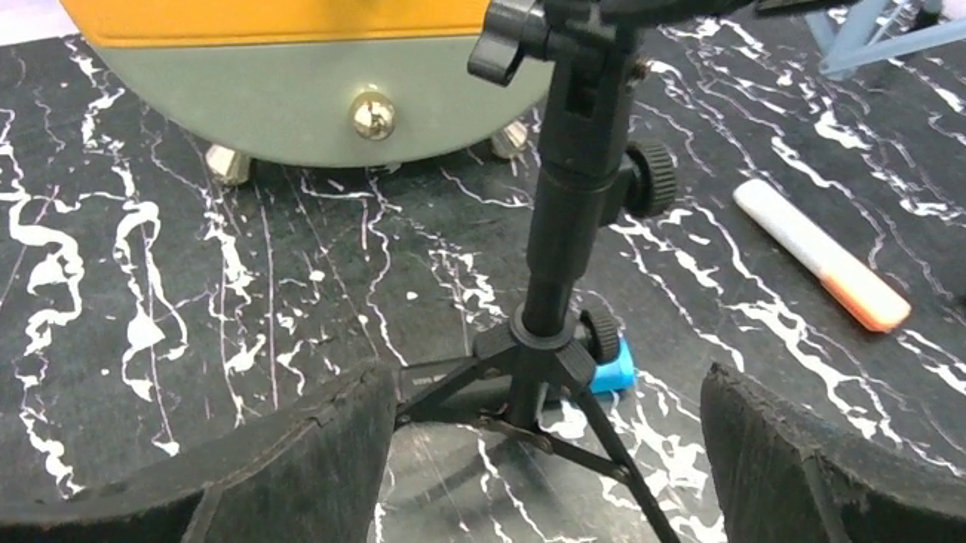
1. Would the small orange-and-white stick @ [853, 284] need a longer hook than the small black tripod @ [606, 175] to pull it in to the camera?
yes
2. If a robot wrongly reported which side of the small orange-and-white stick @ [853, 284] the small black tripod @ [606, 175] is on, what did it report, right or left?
right
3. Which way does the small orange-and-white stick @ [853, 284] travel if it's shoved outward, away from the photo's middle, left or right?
right
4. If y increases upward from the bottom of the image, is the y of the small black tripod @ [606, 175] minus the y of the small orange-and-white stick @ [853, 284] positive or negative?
positive
